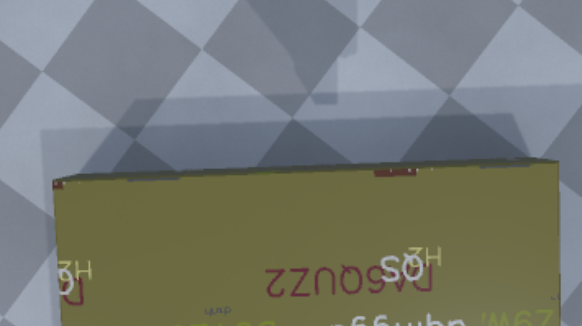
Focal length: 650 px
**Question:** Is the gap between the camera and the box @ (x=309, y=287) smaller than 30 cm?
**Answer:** Yep

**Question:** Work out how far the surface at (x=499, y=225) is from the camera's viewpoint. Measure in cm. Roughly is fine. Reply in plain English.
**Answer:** Around 24 cm.

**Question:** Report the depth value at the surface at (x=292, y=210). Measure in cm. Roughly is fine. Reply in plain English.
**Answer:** It's roughly 24 cm from the lens.

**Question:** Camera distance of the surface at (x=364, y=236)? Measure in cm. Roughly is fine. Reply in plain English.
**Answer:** 24 cm, roughly.

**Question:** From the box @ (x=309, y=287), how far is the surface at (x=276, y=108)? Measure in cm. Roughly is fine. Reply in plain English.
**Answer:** ~7 cm

